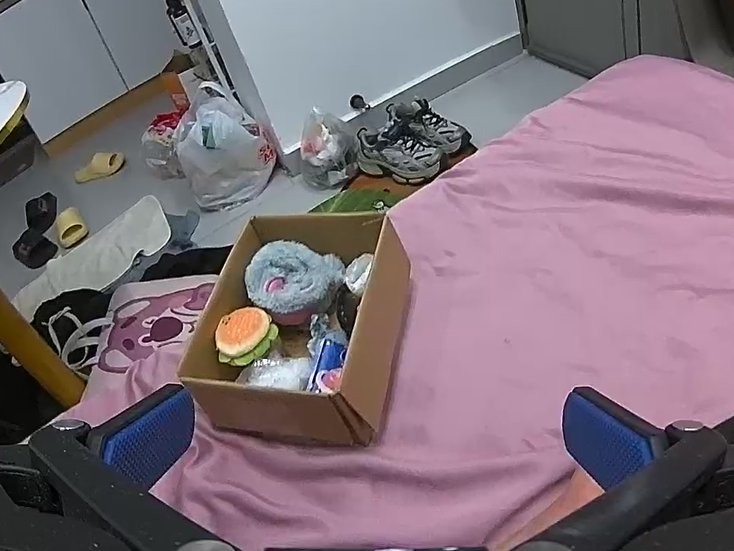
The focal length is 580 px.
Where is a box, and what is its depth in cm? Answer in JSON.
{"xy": [349, 416], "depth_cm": 43.7}
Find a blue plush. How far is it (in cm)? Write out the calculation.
Location: (293, 283)
Endpoints: (250, 260), (331, 301)
Size in the image = sqrt((331 - 250)^2 + (301 - 260)^2) = 91 px
Actual size: about 8.6 cm
Distance = focal length * actual size / size in the image = 580 * 8.6 / 91 = 54.8 cm
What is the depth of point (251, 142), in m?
1.491
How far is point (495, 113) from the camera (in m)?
1.597
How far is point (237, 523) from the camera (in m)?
0.441
